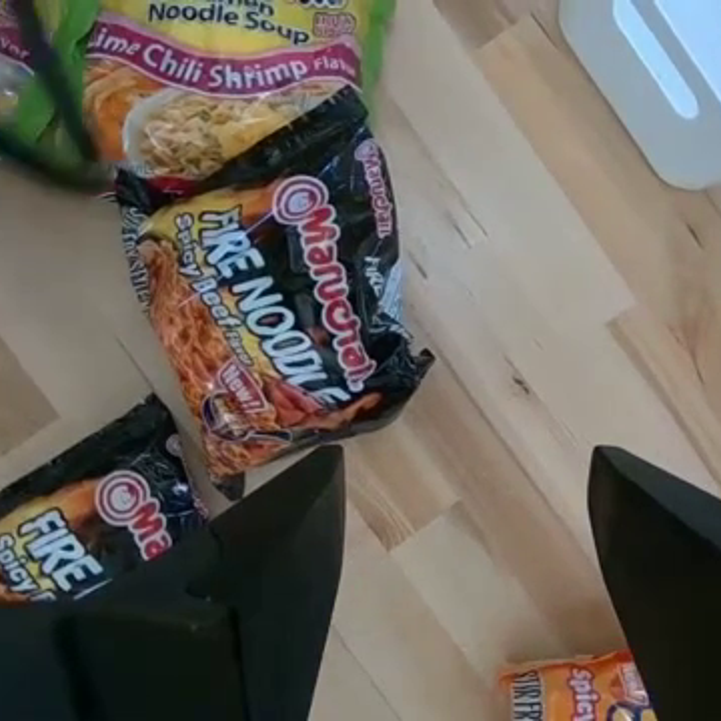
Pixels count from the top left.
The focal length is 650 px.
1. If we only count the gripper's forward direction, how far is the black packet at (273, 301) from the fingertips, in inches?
6.5 in
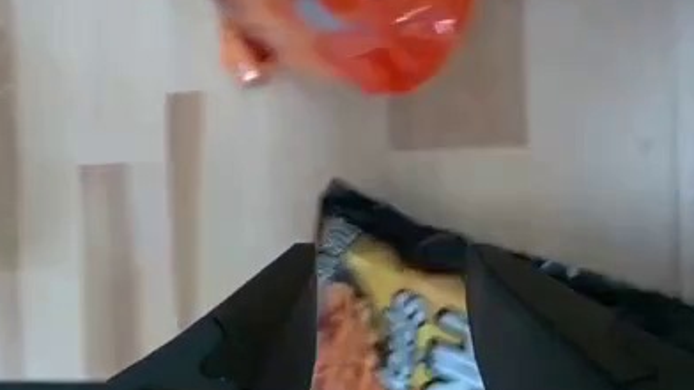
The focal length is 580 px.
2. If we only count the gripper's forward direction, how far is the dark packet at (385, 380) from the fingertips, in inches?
1.4 in
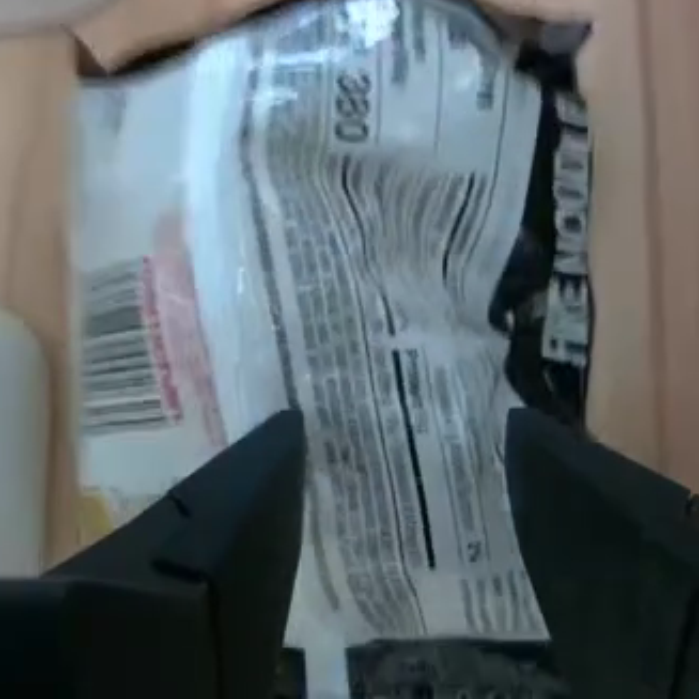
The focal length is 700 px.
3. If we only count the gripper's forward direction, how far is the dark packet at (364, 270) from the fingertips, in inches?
0.5 in
